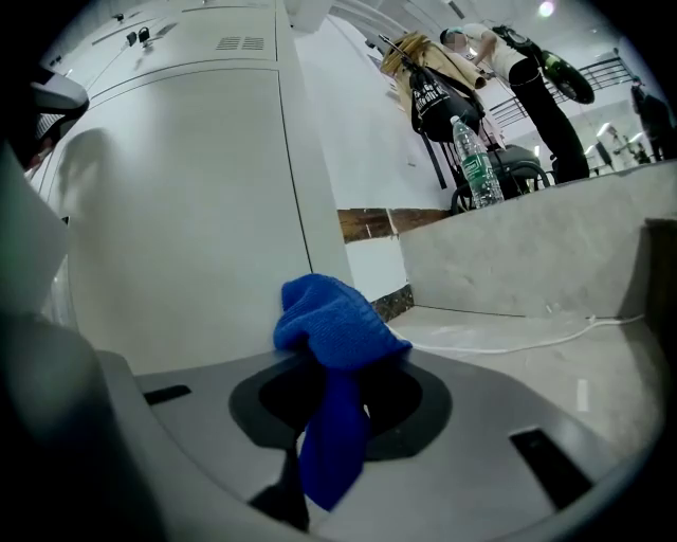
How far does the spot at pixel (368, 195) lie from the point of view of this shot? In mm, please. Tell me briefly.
The camera is separated from the spot at pixel (368, 195) by 718 mm.
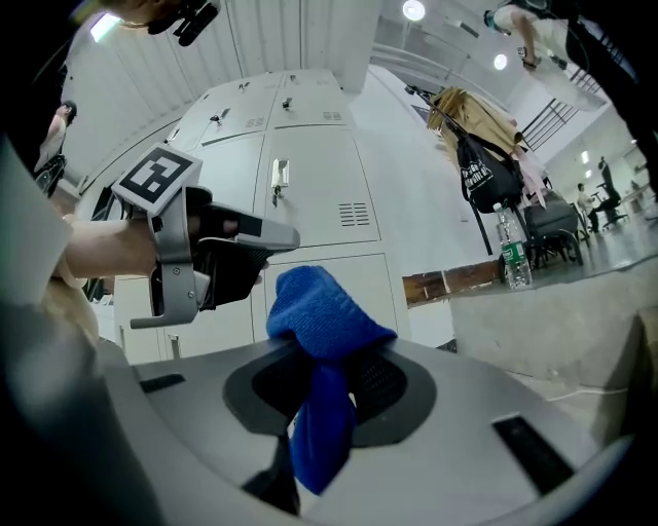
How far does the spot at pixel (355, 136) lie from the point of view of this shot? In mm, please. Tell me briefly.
The camera is separated from the spot at pixel (355, 136) by 440 mm.
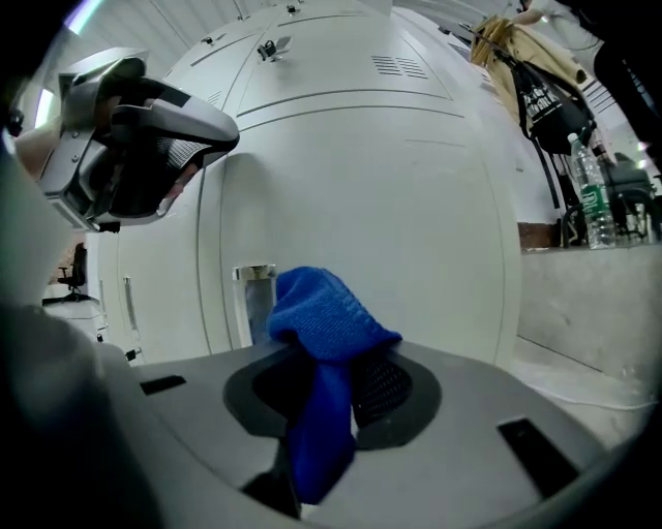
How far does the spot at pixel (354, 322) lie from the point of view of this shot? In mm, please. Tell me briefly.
The camera is separated from the spot at pixel (354, 322) by 79 mm.
